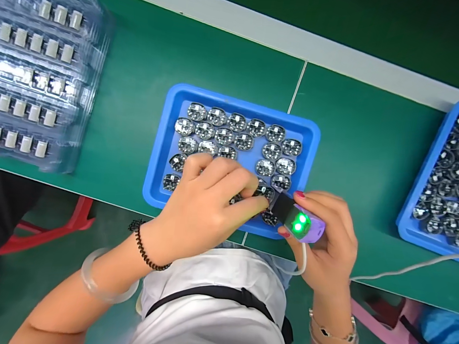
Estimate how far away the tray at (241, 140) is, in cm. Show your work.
Opposite edges: (154, 141), (306, 182)
Real size ≈ 22.7 cm
Size in pixels = sqrt((306 - 154)^2 + (182 - 141)^2) = 157 px
Focal length ≈ 200 px
Distance = focal length * real size / size in pixels = 200 * 22.7 / 157 = 28.9 cm
